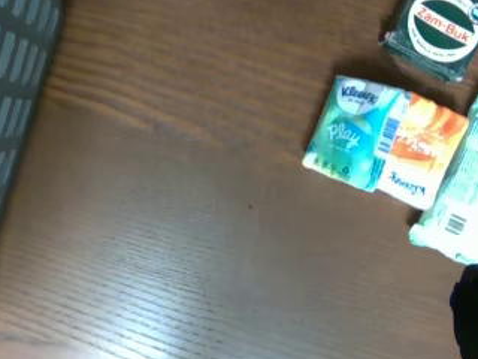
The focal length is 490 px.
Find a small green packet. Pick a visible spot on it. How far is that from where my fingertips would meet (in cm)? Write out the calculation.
Where the fingertips would meet: pixel (209, 293), depth ≈ 9.5 cm
Small green packet: pixel (444, 21), depth ≈ 36.0 cm
Forward = object depth - fingertip depth = 36.0 - 9.5 = 26.5 cm
Right of the fingertips ≈ 17.3 cm
Down from the fingertips ≈ -10.8 cm
Straight-line distance = √(forward² + right² + down²) = √(26.5² + 17.3² + (-10.8)²) = 33.4 cm
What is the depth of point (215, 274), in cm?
37.9
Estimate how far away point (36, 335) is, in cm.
38.0
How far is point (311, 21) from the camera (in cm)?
38.6
